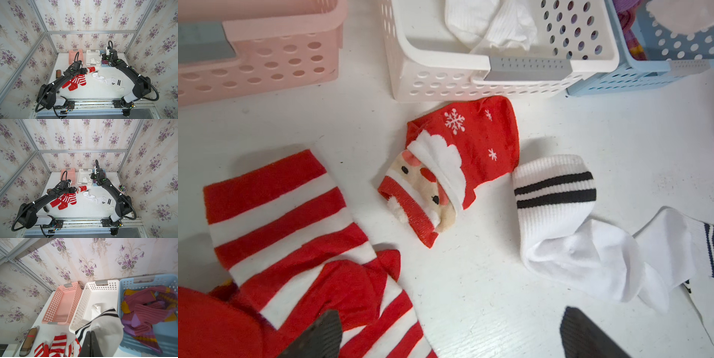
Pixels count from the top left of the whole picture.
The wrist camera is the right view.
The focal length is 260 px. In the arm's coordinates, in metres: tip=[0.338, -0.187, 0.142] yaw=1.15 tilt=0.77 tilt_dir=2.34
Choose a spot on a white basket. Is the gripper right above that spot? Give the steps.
White basket: at (436, 55)
Where the gripper would land: (401, 279)
Gap right in the picture ≈ 0.004 m
Gap up in the picture ≈ 0.141 m
Picture right, in the arm's axes = (cos(yaw), sin(yaw)) = (cos(1.15), sin(1.15)) = (0.408, 0.913)
Picture up, in the arm's axes = (-sin(yaw), cos(yaw)) = (-0.913, 0.408)
Move = gap right × picture right + gap up × picture up = 0.004 × (0.408, 0.913) + 0.141 × (-0.913, 0.408) = (-0.127, 0.061) m
Goal = tip + move = (0.338, -0.187) + (-0.127, 0.061) = (0.211, -0.126) m
Length of the move = √((-0.127)² + 0.061²) = 0.141 m
Lined up (within 0.02 m)? 0.141 ≥ 0.02, so no
